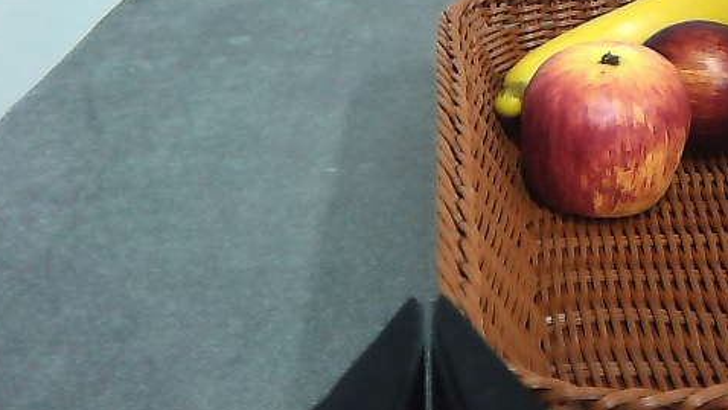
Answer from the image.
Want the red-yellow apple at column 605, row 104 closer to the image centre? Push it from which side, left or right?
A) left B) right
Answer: B
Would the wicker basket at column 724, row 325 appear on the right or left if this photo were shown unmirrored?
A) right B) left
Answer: A
